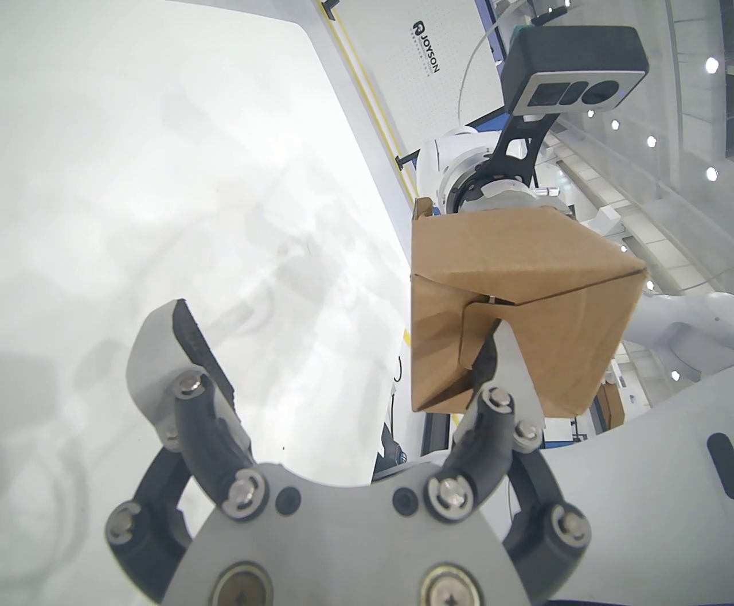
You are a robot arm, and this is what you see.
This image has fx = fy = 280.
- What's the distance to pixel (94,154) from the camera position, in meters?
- 0.179 m
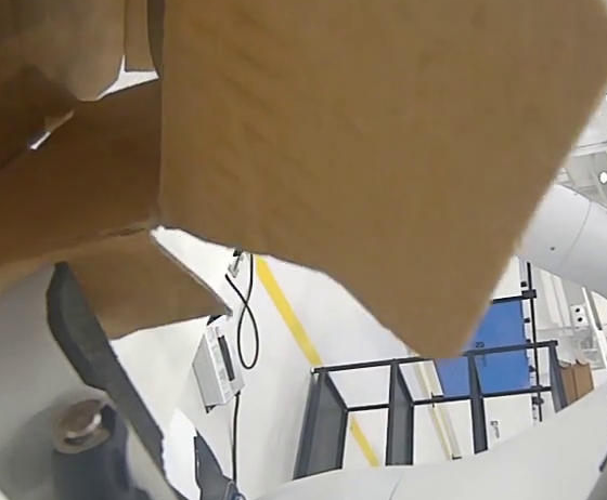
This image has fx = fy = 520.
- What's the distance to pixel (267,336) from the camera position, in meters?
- 2.061 m
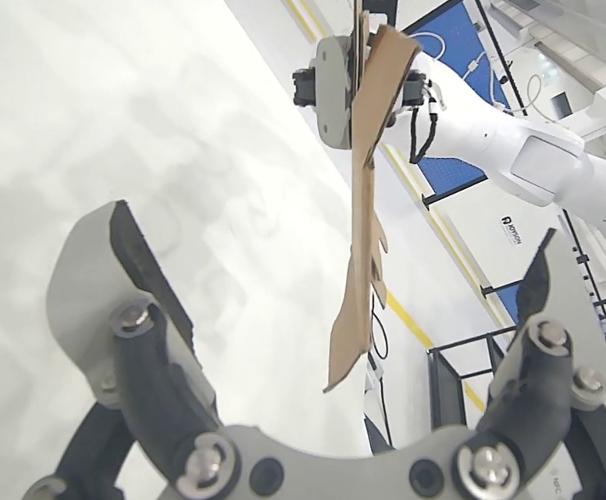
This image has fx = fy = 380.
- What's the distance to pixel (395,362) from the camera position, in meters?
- 1.959 m
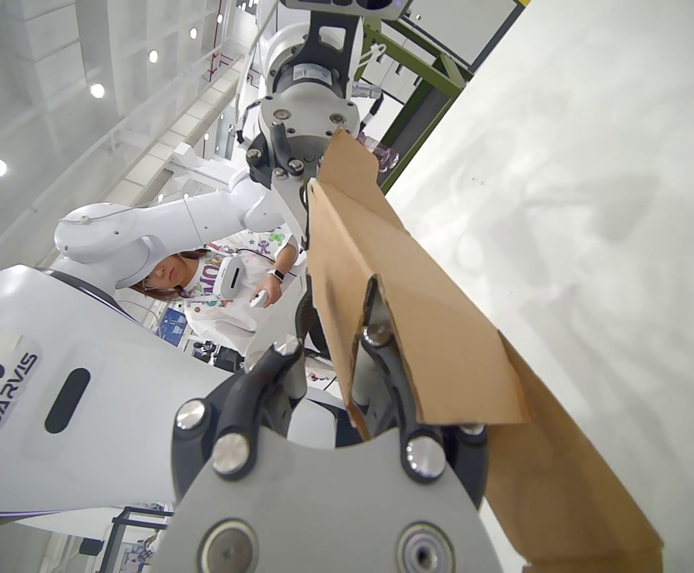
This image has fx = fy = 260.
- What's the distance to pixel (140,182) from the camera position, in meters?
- 4.836 m
